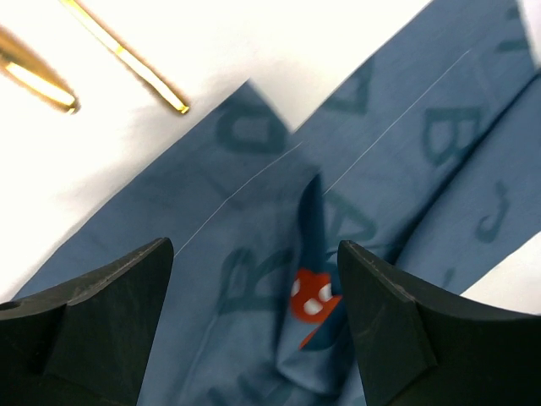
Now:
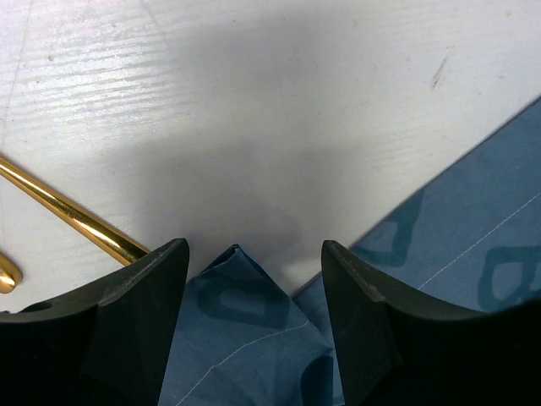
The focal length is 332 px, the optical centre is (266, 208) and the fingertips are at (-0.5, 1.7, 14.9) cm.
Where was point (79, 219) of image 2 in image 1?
[124, 53]
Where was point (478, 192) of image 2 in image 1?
[411, 58]
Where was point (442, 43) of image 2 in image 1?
out of view
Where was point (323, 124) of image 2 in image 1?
out of view
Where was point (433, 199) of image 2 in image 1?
[381, 62]
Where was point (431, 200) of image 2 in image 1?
[380, 63]
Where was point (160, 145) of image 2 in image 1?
out of view
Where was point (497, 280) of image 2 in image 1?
[434, 136]
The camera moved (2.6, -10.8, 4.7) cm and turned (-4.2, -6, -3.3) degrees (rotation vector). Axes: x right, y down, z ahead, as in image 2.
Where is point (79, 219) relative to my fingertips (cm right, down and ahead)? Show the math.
Match in image 1: (124, 53)
Lens distortion: small
Without the rotation = (124, 53) rotated by (4.2, 6, 3.3) degrees = (169, 22)
Disparity in y = 22 − 219 = -197 px
Pixels from centre = 22 − 208 = -186 px
Depth = (focal length × move down − pixels from centre × move ahead) ÷ disparity = (332 × (-10.8) − (-186) × 4.7) ÷ (-197) = (-3585.6 − (-874.2)) ÷ (-197) = -2711.4 ÷ (-197) = 13.8 cm
Right of the camera = (x − centre x) × depth ÷ focal length = (79 − 266) × 13.8 ÷ 332 = -7.8 cm
Down from the camera = (y − centre y) × depth ÷ focal length = (219 − 208) × 13.8 ÷ 332 = 0.5 cm
From the fingertips = (right, down, depth) − fingertips = (-7.8, 0.5, 13.8) − (-0.5, 1.7, 14.9) = (-7.3, -1.2, -1.1) cm
Between the fingers? no
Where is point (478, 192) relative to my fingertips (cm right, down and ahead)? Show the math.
Match in image 1: (411, 58)
Lens distortion: small
Without the rotation = (411, 58) rotated by (4.2, 6, 3.3) degrees = (471, 29)
Disparity in y = 29 − 192 = -163 px
Pixels from centre = 29 − 208 = -179 px
Depth = (focal length × move down − pixels from centre × move ahead) ÷ disparity = (332 × (-10.8) − (-179) × 4.7) ÷ (-163) = (-3585.6 − (-841.3)) ÷ (-163) = -2744.3 ÷ (-163) = 16.8 cm
Right of the camera = (x − centre x) × depth ÷ focal length = (478 − 266) × 16.8 ÷ 332 = 10.7 cm
Down from the camera = (y − centre y) × depth ÷ focal length = (192 − 208) × 16.8 ÷ 332 = -0.8 cm
From the fingertips = (right, down, depth) − fingertips = (10.7, -0.8, 16.8) − (-0.5, 1.7, 14.9) = (11.2, -2.5, 1.9) cm
Between the fingers? no
